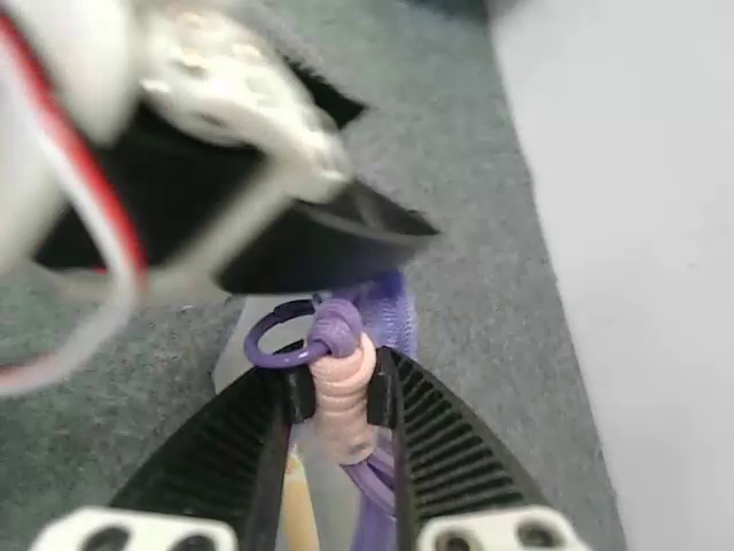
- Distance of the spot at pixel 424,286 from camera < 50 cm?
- yes
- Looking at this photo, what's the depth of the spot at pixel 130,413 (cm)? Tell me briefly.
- It's about 30.3 cm away.
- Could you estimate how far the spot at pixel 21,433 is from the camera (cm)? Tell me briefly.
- Its depth is about 27.6 cm.
